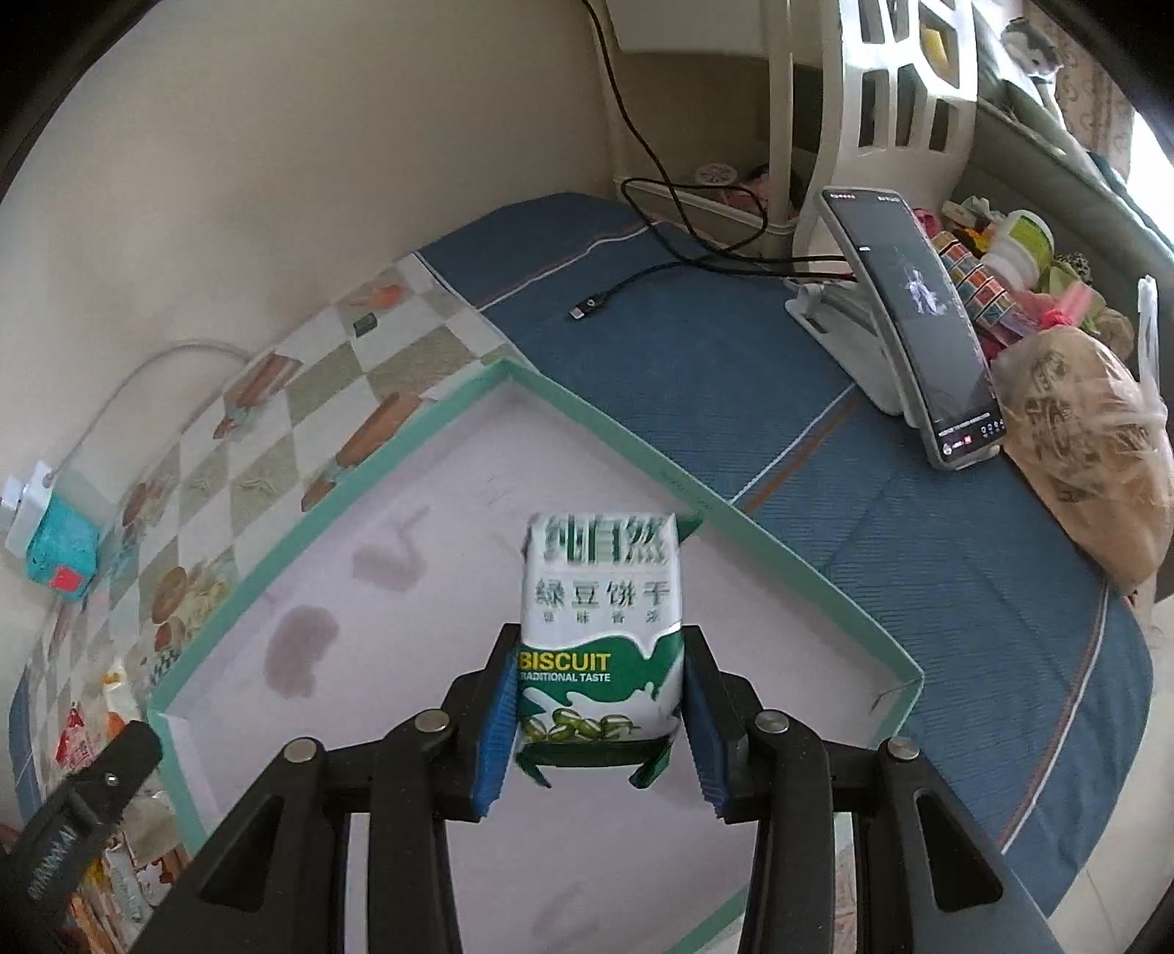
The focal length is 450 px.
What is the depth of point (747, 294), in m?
0.262
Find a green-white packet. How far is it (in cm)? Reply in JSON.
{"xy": [601, 657], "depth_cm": 10.0}
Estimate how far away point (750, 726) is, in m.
0.075
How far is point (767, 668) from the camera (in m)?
0.151
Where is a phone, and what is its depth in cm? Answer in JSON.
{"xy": [923, 326], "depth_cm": 16.9}
